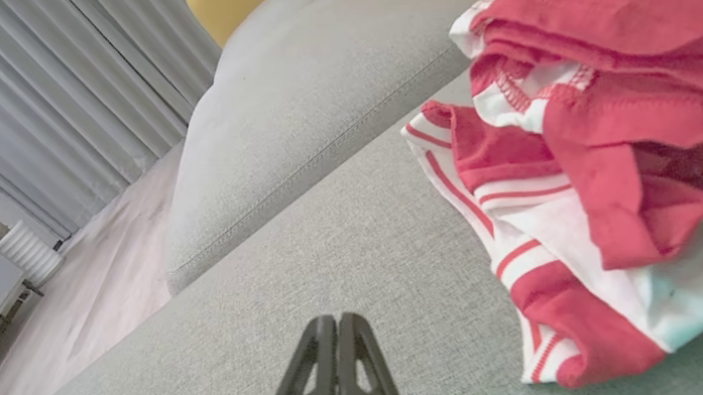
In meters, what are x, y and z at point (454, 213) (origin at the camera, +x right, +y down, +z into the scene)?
(0.050, 0.008, 0.245)

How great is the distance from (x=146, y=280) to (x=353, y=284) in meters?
1.727

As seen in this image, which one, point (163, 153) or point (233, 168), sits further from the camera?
point (163, 153)

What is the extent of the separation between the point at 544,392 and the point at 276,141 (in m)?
0.541

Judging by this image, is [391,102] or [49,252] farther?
[49,252]

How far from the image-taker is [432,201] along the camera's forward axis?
0.874 feet

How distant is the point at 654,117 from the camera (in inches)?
5.68

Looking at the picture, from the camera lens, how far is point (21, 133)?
349.4cm

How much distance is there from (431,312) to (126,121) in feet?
12.455

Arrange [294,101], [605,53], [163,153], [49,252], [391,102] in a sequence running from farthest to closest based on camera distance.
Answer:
[163,153], [49,252], [294,101], [391,102], [605,53]

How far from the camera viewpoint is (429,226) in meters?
0.249

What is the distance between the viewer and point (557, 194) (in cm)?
19.6

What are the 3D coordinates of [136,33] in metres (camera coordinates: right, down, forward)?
(-1.406, -1.057, 3.427)

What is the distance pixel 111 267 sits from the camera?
7.396ft

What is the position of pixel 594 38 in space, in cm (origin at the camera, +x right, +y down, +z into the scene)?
(7.2, -4.6, 15.9)

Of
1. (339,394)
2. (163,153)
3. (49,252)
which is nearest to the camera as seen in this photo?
(339,394)

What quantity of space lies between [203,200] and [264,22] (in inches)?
56.62

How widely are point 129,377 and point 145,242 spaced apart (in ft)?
6.638

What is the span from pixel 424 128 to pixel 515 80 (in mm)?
57

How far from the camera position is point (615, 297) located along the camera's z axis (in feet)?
0.470

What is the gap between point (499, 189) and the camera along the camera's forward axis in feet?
0.663

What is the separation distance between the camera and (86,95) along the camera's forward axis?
137.53 inches
